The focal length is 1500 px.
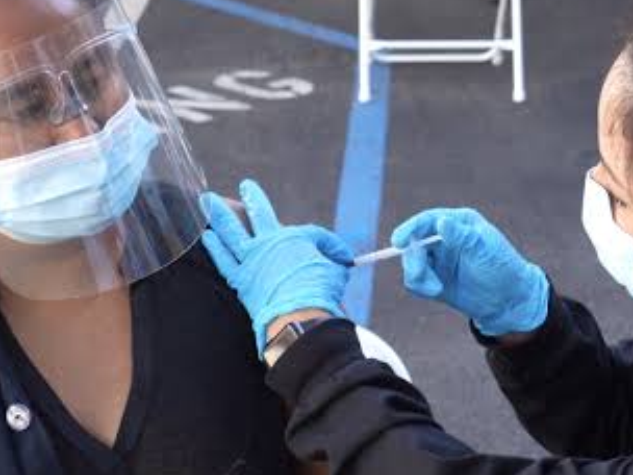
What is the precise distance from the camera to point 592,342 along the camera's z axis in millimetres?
1915

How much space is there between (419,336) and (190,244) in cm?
225

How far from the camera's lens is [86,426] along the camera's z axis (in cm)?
171

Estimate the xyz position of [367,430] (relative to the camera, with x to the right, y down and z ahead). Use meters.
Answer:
(0.05, 0.19, 1.50)

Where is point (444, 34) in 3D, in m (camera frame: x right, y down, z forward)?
(0.56, -0.88, 6.55)

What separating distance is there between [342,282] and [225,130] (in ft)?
12.2

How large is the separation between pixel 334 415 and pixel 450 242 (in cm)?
42

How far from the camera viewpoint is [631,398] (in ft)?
6.39

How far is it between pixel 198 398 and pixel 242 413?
0.06m

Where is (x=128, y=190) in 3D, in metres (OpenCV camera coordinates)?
(-0.21, -0.05, 1.71)

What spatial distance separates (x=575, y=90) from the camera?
19.3ft

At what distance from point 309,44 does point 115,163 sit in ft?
15.8

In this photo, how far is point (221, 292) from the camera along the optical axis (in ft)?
5.92

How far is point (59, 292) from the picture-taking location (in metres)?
1.74

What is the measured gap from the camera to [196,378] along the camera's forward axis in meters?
1.74

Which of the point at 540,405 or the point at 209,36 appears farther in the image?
the point at 209,36

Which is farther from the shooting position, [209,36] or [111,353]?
[209,36]

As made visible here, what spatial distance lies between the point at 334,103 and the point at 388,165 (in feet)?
2.22

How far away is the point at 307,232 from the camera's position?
183 cm

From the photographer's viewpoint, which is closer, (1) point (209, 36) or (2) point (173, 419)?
(2) point (173, 419)

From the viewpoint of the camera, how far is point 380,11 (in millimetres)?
6889
